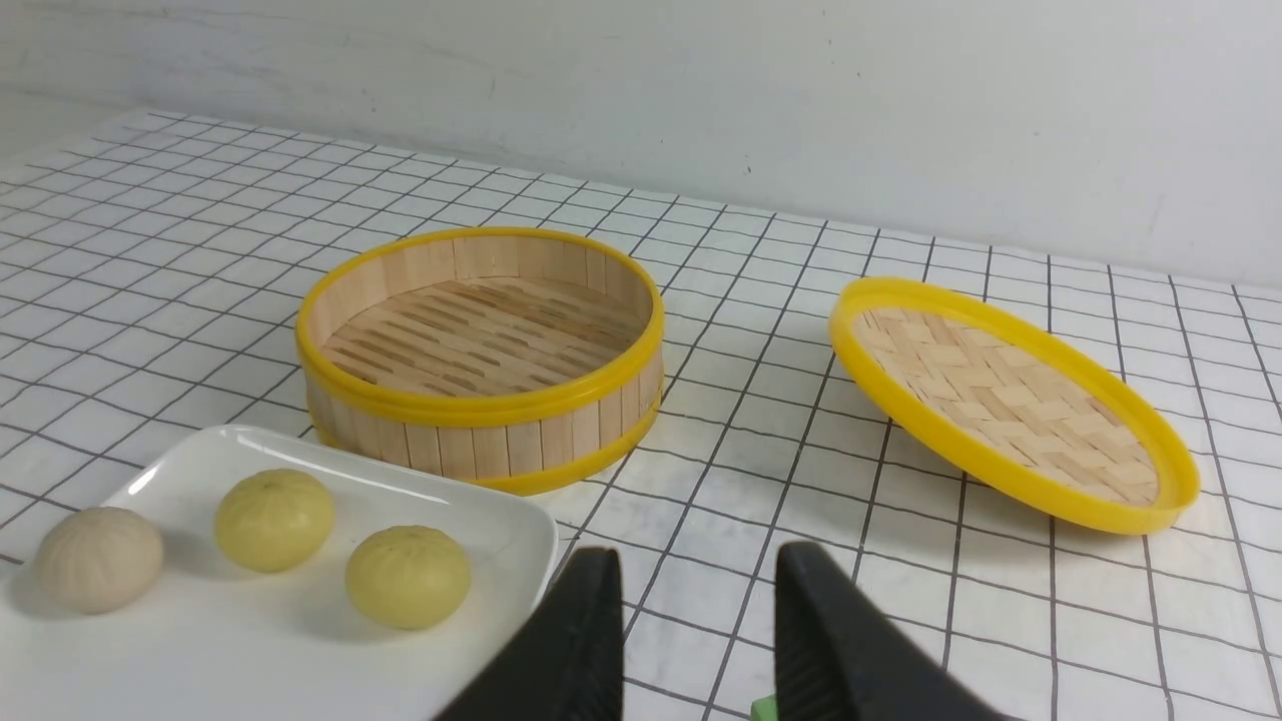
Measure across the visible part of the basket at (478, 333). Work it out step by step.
Physical size ≈ 20.4 cm
Opposite edges: (300, 361), (661, 361)
Size in pixels = 661 - 300 = 361 px
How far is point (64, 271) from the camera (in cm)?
73.0
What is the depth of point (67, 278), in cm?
72.0
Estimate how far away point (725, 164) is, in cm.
84.9
